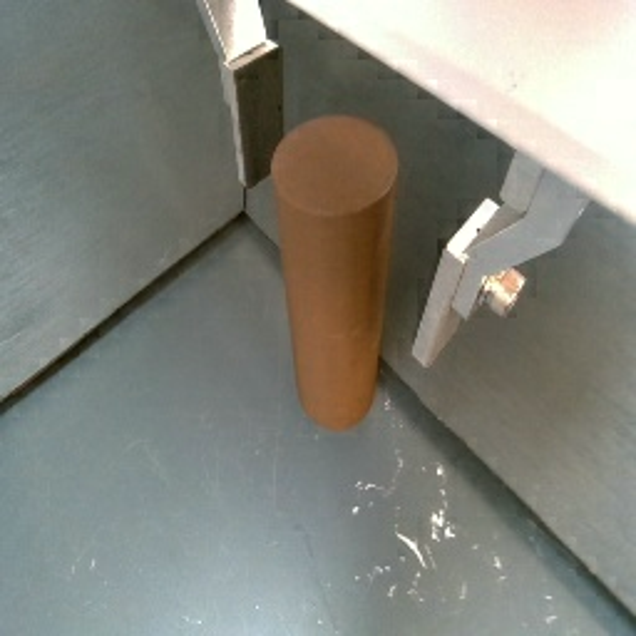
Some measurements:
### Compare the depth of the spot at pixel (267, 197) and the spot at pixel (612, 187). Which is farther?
The spot at pixel (267, 197)

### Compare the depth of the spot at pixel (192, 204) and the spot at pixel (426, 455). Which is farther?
The spot at pixel (192, 204)

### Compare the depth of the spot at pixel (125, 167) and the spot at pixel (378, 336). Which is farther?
The spot at pixel (125, 167)

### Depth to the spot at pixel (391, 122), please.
19.5 cm

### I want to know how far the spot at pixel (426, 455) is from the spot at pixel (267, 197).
14.8 cm

